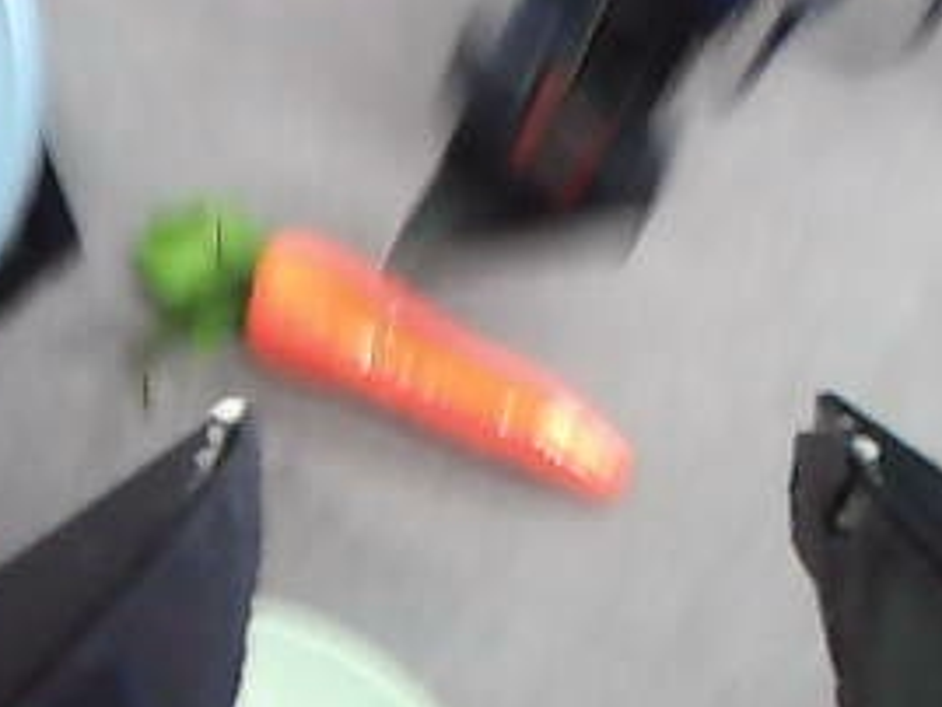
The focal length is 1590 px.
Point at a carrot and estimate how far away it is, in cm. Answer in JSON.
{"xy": [334, 323], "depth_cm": 52.2}
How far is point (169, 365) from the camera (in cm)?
55.3
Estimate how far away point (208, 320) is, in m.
0.548
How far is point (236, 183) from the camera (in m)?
0.614
